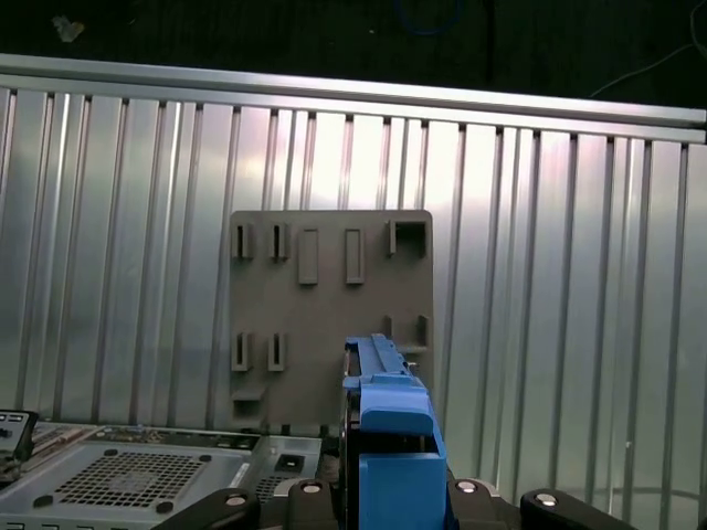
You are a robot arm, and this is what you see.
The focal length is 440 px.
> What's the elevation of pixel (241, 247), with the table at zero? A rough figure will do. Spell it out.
twenty millimetres
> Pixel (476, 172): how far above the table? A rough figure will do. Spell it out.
zero millimetres
